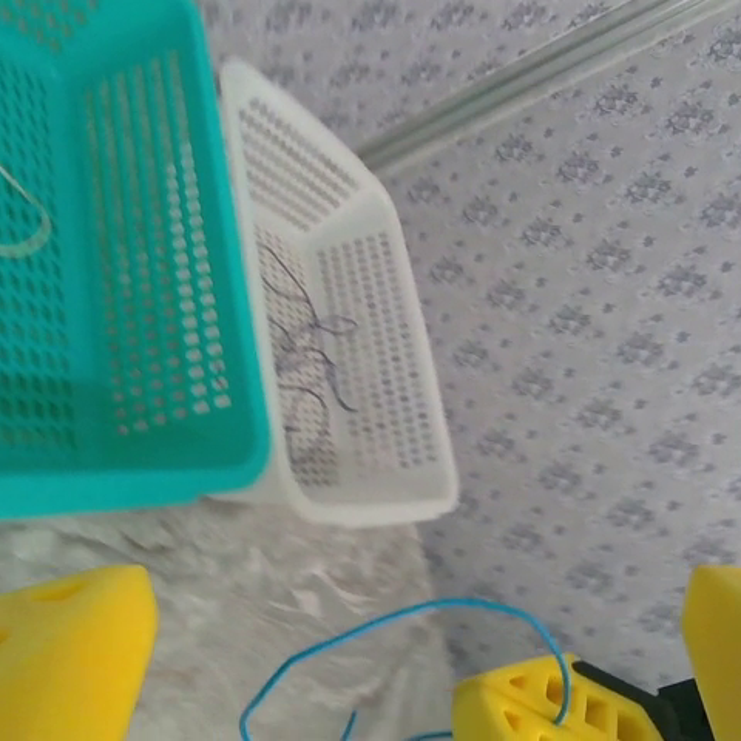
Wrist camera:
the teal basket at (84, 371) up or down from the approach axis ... down
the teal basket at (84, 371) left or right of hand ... left
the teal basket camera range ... 0.365 m
